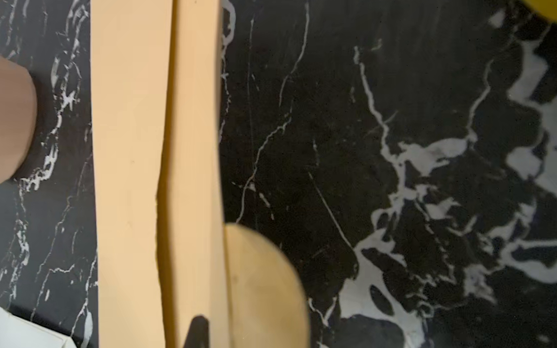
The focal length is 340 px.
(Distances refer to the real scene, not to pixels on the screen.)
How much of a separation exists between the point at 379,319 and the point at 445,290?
0.022 meters

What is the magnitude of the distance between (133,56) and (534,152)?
14.1 centimetres

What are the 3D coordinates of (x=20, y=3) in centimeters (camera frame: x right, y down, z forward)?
(-25.7, -15.9, 28.0)

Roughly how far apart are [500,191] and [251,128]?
90 mm

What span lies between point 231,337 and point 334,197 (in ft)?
0.203

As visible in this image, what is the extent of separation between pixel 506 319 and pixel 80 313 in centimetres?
20.7

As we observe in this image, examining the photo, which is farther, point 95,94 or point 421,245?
point 95,94

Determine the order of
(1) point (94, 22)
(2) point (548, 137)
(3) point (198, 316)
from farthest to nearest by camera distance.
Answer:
(1) point (94, 22) > (2) point (548, 137) > (3) point (198, 316)

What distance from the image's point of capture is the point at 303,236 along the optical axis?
0.139 meters

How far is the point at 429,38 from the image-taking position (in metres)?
0.126

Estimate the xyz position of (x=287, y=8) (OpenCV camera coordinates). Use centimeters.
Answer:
(0.3, -7.1, 15.1)

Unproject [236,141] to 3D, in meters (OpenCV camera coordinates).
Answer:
(-0.021, -0.015, 0.157)

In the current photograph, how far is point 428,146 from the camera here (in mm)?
124

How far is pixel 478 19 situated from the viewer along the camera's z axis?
12.1cm

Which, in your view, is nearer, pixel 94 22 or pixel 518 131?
pixel 518 131

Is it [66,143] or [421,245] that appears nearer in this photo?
[421,245]

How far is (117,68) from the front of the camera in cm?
14.3

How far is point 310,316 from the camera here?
5.37 inches

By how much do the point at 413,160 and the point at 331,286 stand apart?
0.051 m

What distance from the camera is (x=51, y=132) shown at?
23.2 centimetres

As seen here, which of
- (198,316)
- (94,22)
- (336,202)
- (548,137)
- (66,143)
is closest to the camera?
(198,316)

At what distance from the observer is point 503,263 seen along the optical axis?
0.376 ft

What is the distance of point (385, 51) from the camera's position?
13.2 cm
